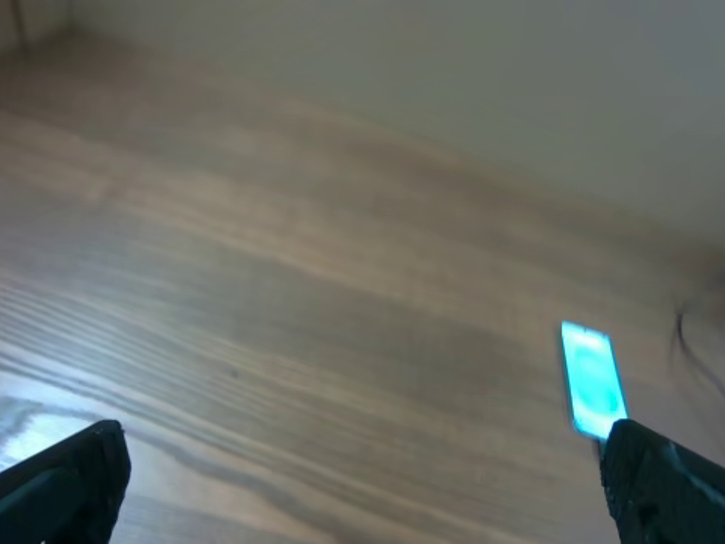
Which of the two, pixel <704, 154> or pixel <360, 414>, is further from the camera? Answer in a sentence. When pixel <704, 154> and pixel <360, 414> are compared by camera distance, the farther is pixel <704, 154>.
How much further away from here is pixel <626, 49> than pixel <558, 393>? (Unit: millimeters) Answer in a sentence. The depth gap between pixel <558, 393> and the farther pixel <626, 49> is 156 mm.
please estimate depth for pixel <700, 218>
(Unit: millimeters) Answer in a sentence. Seen from the camera, pixel <700, 218> lies at a depth of 854 mm.
How far does the camera sit from pixel <434, 100>? (Unit: millimeters) Answer in a sentence. Seen from the camera, pixel <434, 100> lies at a depth of 792 mm.
Let me know the depth of pixel <393, 70>. (Unit: millimeters) Answer in a sentence. From the lens, pixel <393, 70> is about 769 mm away.
Distance of pixel <704, 154> relative to pixel <393, 70>? (Unit: millimeters) Answer in a sentence. Measured in 3D, the distance from pixel <393, 70> to pixel <704, 154> is 519 mm.
How much is the distance from pixel <360, 414> to pixel <700, 218>? (Unit: millimeters) Answer in a sentence. The Euclidean distance from pixel <360, 414> to pixel <700, 218> measures 758 mm.
